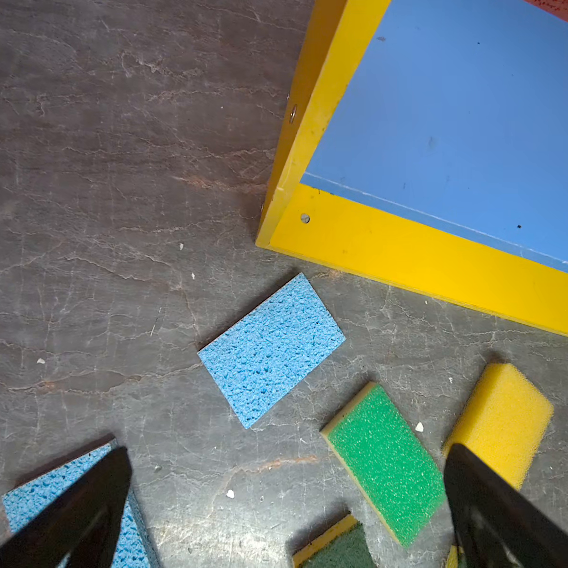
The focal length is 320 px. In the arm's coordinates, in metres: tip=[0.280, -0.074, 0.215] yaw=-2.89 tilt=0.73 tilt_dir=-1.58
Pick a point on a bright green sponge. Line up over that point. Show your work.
Bright green sponge: pixel (393, 468)
Where the gripper would land: (237, 396)
Offset right in the picture ≈ 0.141 m
Offset up in the picture ≈ -0.062 m
Picture right, in the arm's axes = (cos(yaw), sin(yaw)) = (cos(-2.89), sin(-2.89)) = (-0.969, -0.249)
Picture up, in the arm's axes = (-sin(yaw), cos(yaw)) = (0.249, -0.969)
Move = offset right × picture right + offset up × picture up = 0.141 × (-0.969, -0.249) + (-0.062) × (0.249, -0.969) = (-0.152, 0.025) m
Target = tip + move = (0.280, -0.074) + (-0.152, 0.025) = (0.128, -0.049) m
Distance to move = √((-0.152)² + 0.025²) = 0.154 m
Lined up already (within 0.02 m)? 0.154 ≥ 0.02, so no
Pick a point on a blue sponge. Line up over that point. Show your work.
Blue sponge: pixel (260, 358)
Where the gripper would land: (237, 396)
Offset right in the picture ≈ 0.020 m
Offset up in the picture ≈ 0.030 m
Picture right, in the arm's axes = (cos(yaw), sin(yaw)) = (cos(-2.89), sin(-2.89)) = (-0.969, -0.249)
Picture up, in the arm's axes = (-sin(yaw), cos(yaw)) = (0.249, -0.969)
Move = offset right × picture right + offset up × picture up = 0.020 × (-0.969, -0.249) + 0.030 × (0.249, -0.969) = (-0.012, -0.034) m
Target = tip + move = (0.280, -0.074) + (-0.012, -0.034) = (0.268, -0.108) m
Distance to move = √((-0.012)² + (-0.034)²) = 0.036 m
Lined up already (within 0.02 m)? 0.036 ≥ 0.02, so no
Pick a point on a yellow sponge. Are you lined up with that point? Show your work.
Yellow sponge: pixel (503, 421)
Where the gripper would land: (237, 396)
Offset right in the picture ≈ 0.261 m
Offset up in the picture ≈ -0.028 m
Picture right, in the arm's axes = (cos(yaw), sin(yaw)) = (cos(-2.89), sin(-2.89)) = (-0.969, -0.249)
Picture up, in the arm's axes = (-sin(yaw), cos(yaw)) = (0.249, -0.969)
Move = offset right × picture right + offset up × picture up = 0.261 × (-0.969, -0.249) + (-0.028) × (0.249, -0.969) = (-0.260, -0.038) m
Target = tip + move = (0.280, -0.074) + (-0.260, -0.038) = (0.020, -0.112) m
Distance to move = √((-0.260)² + (-0.038)²) = 0.263 m
Lined up (within 0.02 m)? 0.263 ≥ 0.02, so no
